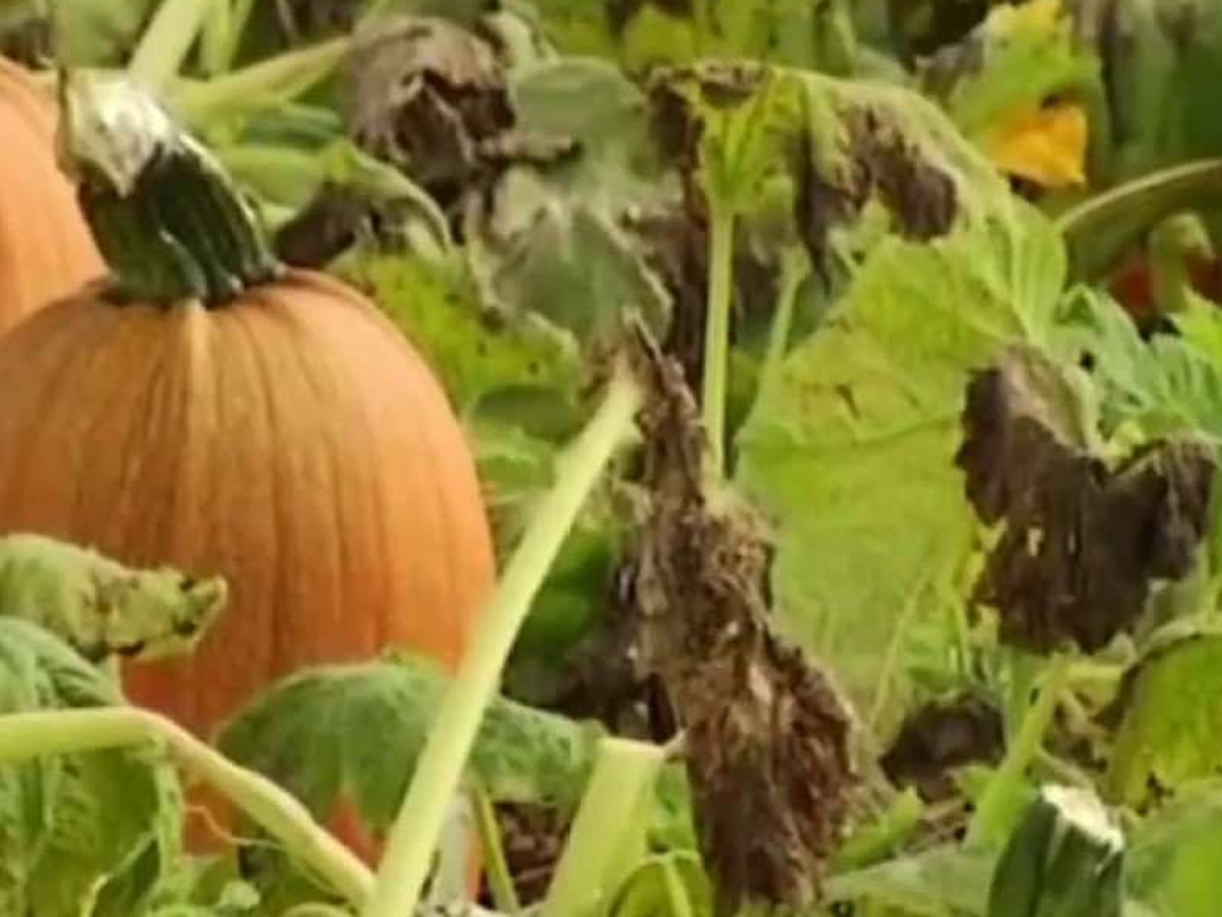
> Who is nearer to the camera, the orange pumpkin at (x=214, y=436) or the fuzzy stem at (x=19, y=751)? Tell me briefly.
I'd say the fuzzy stem.
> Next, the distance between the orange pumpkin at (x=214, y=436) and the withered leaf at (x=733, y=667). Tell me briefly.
Estimated: 1.7ft.
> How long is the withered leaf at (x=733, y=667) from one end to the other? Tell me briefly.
Roughly 0.7ft at its longest.
